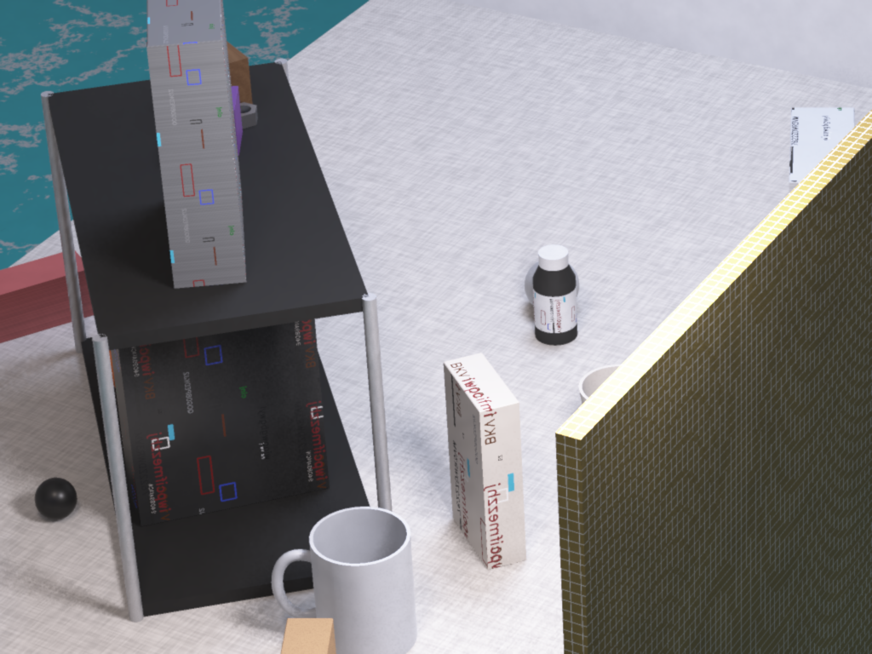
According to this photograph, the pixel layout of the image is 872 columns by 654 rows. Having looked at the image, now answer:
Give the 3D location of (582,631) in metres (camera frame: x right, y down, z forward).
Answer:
(0.106, 0.220, 2.159)

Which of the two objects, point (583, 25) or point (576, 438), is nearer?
point (576, 438)

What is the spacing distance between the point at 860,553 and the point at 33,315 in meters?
0.94

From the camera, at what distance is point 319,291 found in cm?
256.7

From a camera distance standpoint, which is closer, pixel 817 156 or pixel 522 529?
pixel 522 529

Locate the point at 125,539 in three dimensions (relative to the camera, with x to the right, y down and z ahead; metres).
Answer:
(-0.272, 0.186, 2.622)

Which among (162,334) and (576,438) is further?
(162,334)

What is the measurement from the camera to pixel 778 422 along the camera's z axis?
7.845 feet

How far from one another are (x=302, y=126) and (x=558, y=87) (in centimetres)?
74.7

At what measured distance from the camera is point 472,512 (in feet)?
8.90

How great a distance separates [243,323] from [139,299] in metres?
0.10

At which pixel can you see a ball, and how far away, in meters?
(55, 498), 2.788 meters

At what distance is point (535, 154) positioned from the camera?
338.1cm

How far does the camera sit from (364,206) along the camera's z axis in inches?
129.88

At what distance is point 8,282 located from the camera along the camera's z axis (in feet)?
10.13

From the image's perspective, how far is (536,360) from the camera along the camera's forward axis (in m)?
3.01

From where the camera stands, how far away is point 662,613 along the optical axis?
7.454ft

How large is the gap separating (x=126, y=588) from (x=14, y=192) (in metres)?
2.52

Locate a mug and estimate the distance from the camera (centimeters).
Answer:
[358,580], 254.9 centimeters
